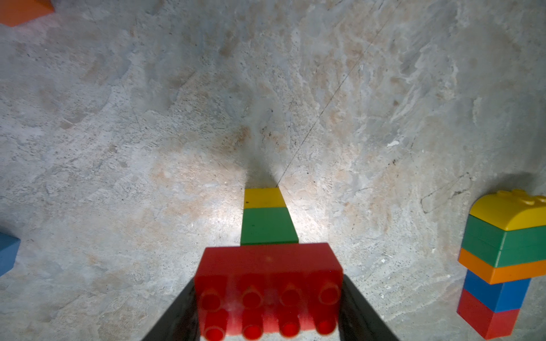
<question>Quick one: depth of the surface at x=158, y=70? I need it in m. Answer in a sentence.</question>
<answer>The distance between the lens and the surface at x=158, y=70 is 0.143 m.</answer>
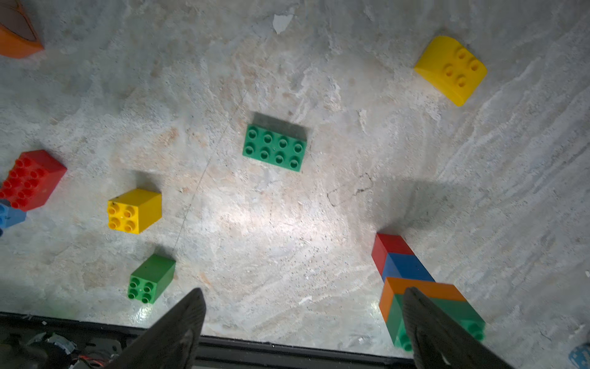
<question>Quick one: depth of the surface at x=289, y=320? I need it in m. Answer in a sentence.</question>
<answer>The distance between the lens and the surface at x=289, y=320 is 0.307 m.</answer>
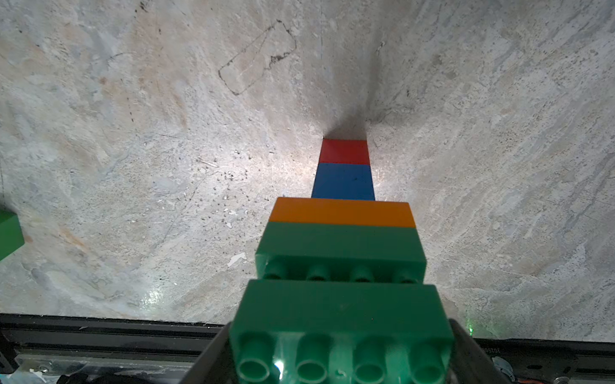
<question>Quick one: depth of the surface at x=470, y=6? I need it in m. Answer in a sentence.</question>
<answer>The distance between the lens and the surface at x=470, y=6 is 0.156 m.</answer>
